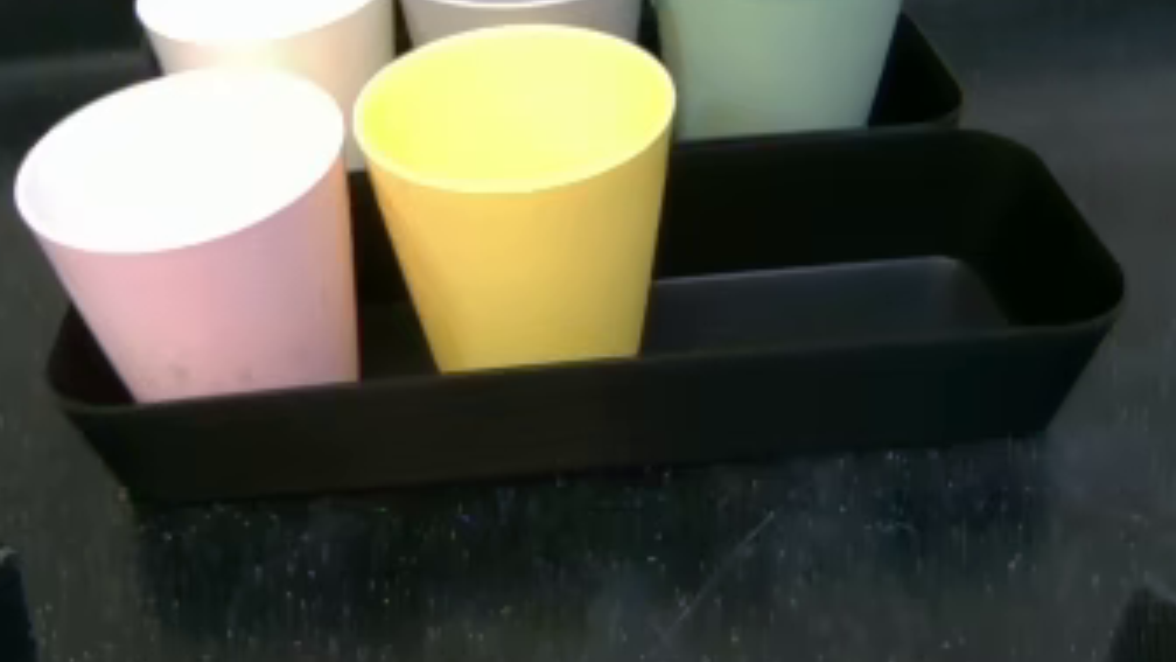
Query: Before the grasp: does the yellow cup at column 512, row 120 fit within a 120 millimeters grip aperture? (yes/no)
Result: yes
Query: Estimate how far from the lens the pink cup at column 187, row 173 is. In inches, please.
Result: 11.0 inches
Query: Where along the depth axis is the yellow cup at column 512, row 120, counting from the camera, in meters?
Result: 0.296 meters
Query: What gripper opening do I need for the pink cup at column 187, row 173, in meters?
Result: 0.066 meters
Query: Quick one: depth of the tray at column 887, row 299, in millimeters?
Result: 326 millimeters
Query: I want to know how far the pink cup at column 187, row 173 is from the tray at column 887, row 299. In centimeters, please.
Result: 19.6 centimeters
